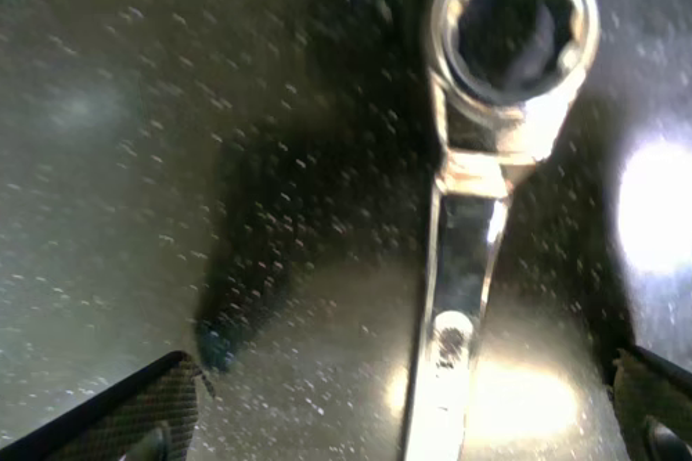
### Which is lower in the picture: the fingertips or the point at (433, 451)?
the point at (433, 451)

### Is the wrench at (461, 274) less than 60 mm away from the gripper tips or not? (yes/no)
yes

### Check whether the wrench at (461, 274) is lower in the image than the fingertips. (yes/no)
no

